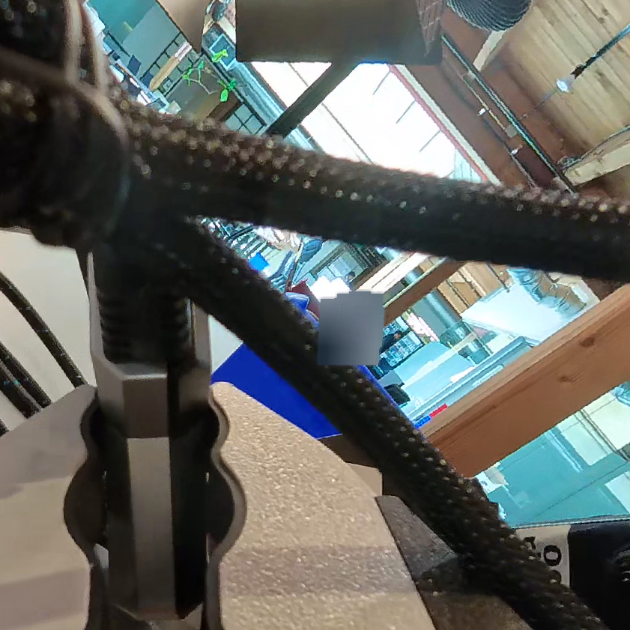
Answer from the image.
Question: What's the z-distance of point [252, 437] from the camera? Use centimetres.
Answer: 10.7 centimetres

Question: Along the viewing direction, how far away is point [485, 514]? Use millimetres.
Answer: 82 millimetres

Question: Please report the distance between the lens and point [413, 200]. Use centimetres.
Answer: 6.8 centimetres

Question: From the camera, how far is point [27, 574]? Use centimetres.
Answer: 6.8 centimetres

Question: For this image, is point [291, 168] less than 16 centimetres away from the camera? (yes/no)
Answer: yes

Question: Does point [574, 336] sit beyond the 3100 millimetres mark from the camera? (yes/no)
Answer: no

